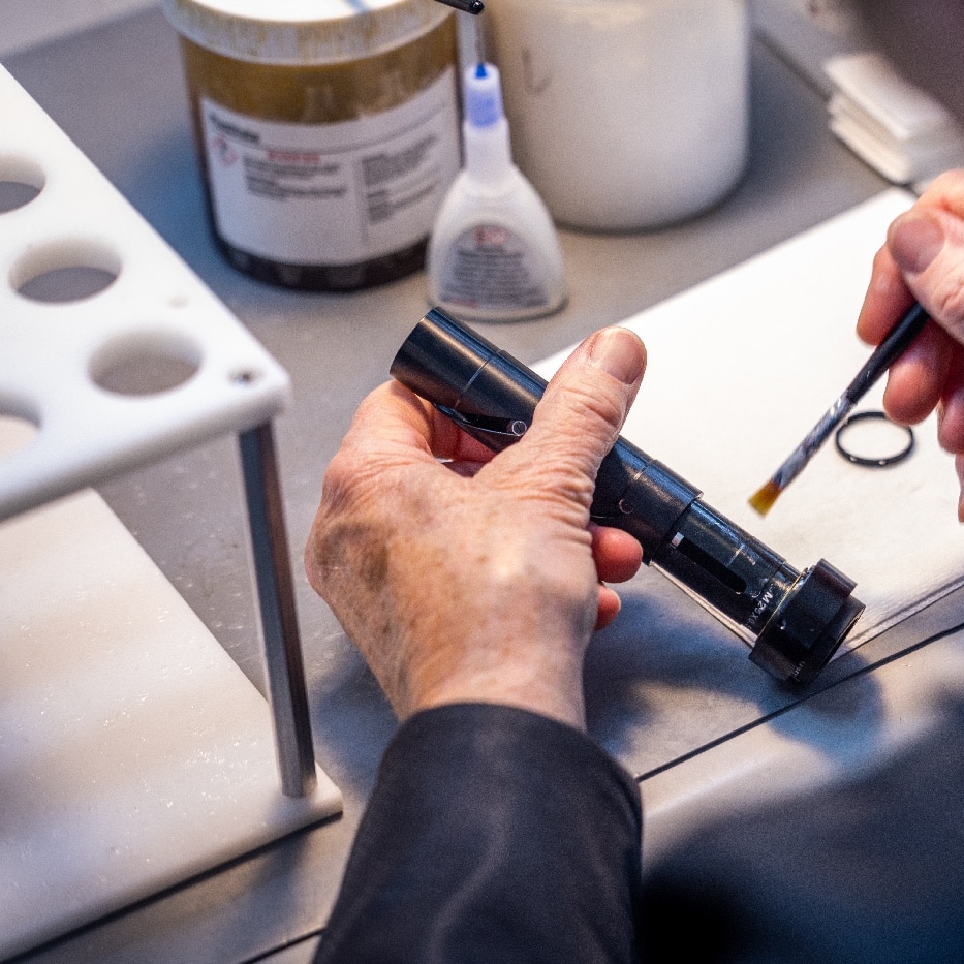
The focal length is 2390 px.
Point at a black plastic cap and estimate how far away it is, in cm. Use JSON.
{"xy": [807, 625], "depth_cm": 73.9}
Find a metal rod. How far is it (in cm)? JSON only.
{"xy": [278, 613], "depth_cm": 67.2}
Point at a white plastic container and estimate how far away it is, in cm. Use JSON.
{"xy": [494, 223], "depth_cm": 86.7}
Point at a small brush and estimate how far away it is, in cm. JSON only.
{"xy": [864, 378], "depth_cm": 79.4}
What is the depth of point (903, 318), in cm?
80.4
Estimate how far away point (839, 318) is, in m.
0.883
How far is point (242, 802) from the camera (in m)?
0.723
